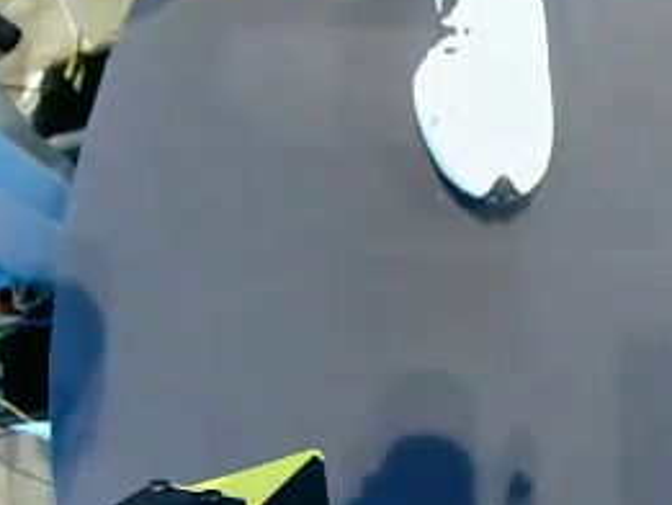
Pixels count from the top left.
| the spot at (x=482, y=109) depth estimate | 36.8 centimetres. |
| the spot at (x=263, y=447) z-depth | 40.5 centimetres. |
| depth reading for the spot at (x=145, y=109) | 50.7 centimetres. |
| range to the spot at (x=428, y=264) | 41.7 centimetres. |
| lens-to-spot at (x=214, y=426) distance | 41.6 centimetres. |
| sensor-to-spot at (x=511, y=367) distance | 38.5 centimetres. |
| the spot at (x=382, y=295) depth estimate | 41.7 centimetres. |
